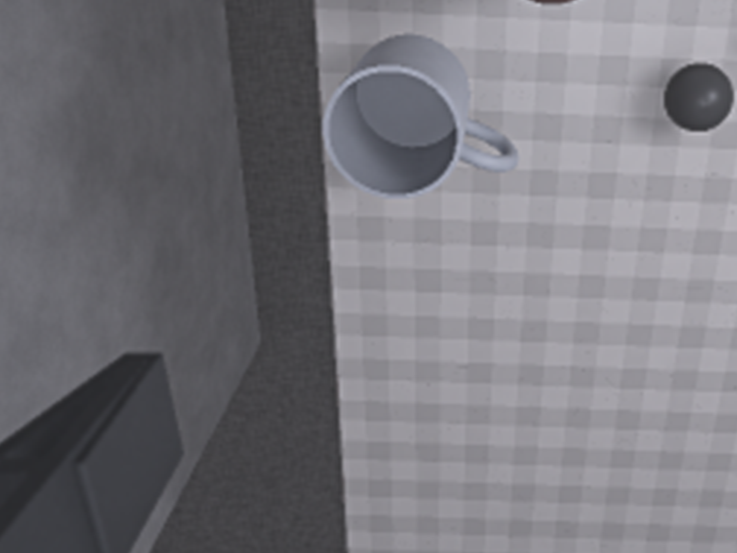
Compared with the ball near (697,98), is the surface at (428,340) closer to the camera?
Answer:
no
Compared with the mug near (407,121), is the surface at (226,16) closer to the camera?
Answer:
no
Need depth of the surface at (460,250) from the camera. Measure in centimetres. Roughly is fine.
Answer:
54 centimetres
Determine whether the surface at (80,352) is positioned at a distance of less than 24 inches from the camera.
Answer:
no
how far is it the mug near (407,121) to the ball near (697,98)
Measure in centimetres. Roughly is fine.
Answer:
18 centimetres
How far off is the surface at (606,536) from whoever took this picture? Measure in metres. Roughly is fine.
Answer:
0.65 metres
